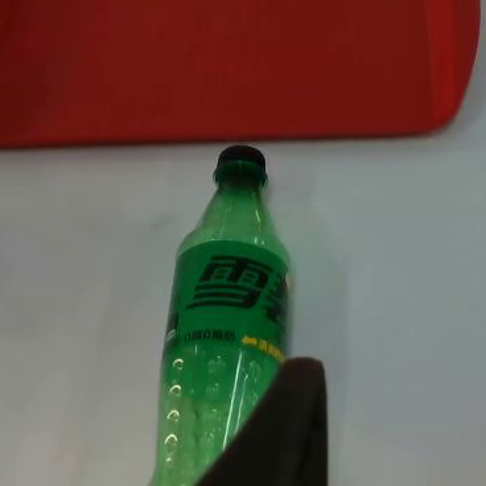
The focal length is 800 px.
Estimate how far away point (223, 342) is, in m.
0.373
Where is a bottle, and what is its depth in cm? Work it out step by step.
Pixel: (223, 344)
Edges: (170, 312), (284, 324)
Size in the image = sqrt((284 - 170)**2 + (324 - 312)**2) = 115 px
Actual size ~ 5.6 cm
Depth = focal length * actual size / size in the image = 800 * 5.6 / 115 = 39.0 cm
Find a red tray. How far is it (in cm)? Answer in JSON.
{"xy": [326, 23], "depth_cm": 61.3}
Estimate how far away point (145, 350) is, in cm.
43.8
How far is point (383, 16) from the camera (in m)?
0.615
